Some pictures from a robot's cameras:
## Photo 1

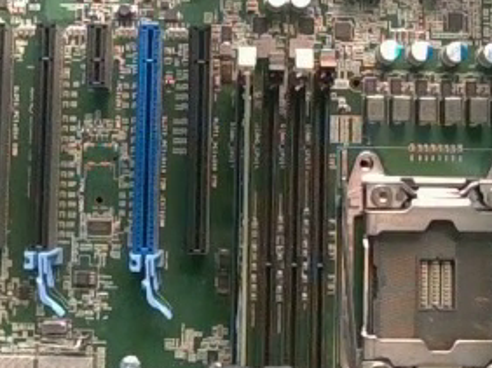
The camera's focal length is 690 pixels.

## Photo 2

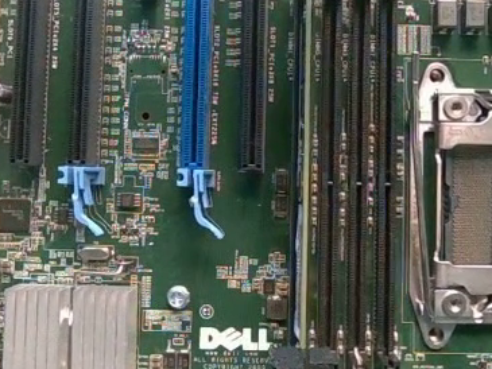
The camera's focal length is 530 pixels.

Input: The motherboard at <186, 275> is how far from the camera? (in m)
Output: 0.197 m
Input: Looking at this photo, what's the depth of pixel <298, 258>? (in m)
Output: 0.191 m
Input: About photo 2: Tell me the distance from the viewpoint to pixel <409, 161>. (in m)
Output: 0.191 m
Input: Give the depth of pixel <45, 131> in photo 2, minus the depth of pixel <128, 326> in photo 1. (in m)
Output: -0.080 m
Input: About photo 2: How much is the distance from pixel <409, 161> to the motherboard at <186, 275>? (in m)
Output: 0.091 m
